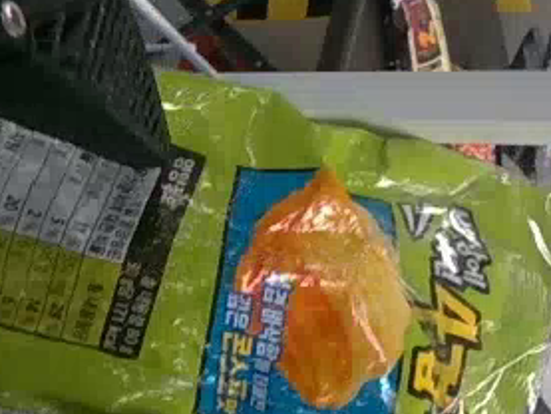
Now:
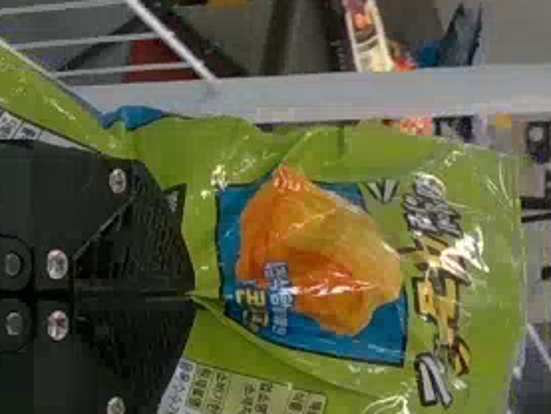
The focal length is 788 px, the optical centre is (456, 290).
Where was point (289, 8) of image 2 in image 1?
[348, 21]
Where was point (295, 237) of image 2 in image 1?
moved
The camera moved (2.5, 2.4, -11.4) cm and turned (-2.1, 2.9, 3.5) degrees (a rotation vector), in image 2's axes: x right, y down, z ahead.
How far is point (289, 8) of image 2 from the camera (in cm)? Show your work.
In image 1: (348, 21)
Lens distortion: small
Without the rotation = (348, 21) rotated by (2.1, -2.9, -3.5) degrees = (288, -6)
Shift in y = -6 − 8 = -14 px
Pixels from centre = -6 − 290 = -296 px
Depth = (focal length × move down − pixels from centre × move ahead) ÷ shift = (788 × 2.4 − (-296) × (-11.4)) ÷ (-14) = (1891.2 − 3374.4) ÷ (-14) = -1483.2 ÷ (-14) = 105.9 cm
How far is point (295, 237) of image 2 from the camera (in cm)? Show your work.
In image 1: it moved, so can't triangulate
Depth by eye ≈ 17.2 cm
